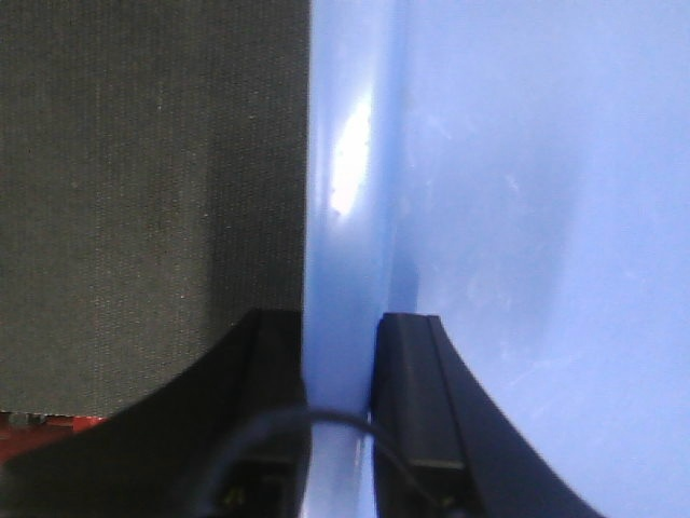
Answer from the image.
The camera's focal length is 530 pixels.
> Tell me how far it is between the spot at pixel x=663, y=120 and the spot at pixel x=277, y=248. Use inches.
5.4in.
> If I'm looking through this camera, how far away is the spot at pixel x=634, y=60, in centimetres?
12.9cm.
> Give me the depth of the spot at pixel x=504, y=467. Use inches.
2.8in.
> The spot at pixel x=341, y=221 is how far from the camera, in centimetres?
9.4cm.
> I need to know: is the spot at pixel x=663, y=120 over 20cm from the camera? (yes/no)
No.
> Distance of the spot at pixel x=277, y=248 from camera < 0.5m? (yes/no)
Yes.
